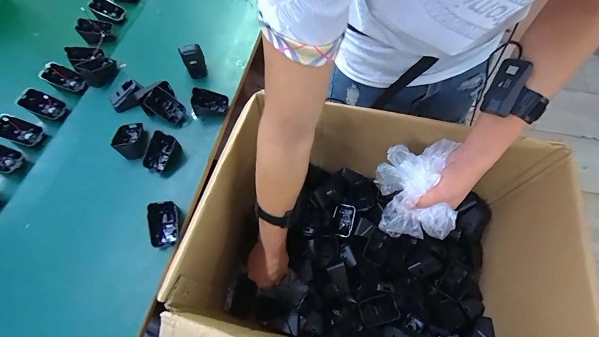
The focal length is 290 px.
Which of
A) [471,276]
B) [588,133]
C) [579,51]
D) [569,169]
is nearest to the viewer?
[579,51]

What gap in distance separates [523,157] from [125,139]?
0.713 m

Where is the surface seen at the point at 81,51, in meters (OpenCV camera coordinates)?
(-0.481, -0.257, 0.626)

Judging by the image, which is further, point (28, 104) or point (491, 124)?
point (28, 104)

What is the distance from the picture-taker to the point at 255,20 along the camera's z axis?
0.701 m

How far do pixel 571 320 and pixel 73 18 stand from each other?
5.753ft

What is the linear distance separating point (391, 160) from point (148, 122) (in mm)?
451

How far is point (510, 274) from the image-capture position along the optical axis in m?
0.508

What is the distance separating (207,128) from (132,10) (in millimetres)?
415

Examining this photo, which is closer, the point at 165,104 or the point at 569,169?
the point at 569,169

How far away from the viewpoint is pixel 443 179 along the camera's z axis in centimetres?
41.7

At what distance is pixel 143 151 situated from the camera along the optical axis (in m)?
0.525

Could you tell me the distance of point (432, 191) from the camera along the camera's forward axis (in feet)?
1.388

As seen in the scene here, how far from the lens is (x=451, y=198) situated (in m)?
0.419

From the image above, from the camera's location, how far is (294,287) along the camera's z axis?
1.968 ft

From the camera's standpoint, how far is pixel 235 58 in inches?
25.62

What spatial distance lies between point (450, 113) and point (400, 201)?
1.006 feet

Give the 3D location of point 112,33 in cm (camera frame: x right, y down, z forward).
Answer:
(-43.4, -31.3, 65.8)

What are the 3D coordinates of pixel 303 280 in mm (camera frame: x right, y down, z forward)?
(8, 229, 586)

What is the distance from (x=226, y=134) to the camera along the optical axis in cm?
55.7

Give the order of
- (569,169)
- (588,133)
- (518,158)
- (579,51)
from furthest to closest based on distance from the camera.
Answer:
1. (588,133)
2. (518,158)
3. (569,169)
4. (579,51)

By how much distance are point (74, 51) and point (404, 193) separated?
28.79 inches

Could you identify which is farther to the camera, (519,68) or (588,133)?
(588,133)
